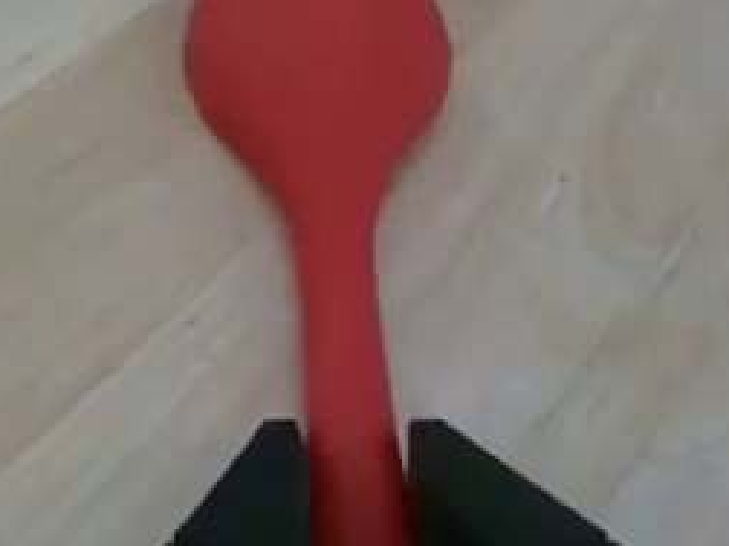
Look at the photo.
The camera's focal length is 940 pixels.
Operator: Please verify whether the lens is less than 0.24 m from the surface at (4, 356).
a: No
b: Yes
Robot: b: Yes
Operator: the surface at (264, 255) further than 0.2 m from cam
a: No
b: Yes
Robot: a: No
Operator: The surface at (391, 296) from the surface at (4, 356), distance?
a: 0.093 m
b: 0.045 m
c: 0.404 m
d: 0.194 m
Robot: b: 0.045 m
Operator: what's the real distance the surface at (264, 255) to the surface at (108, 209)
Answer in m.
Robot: 0.025 m
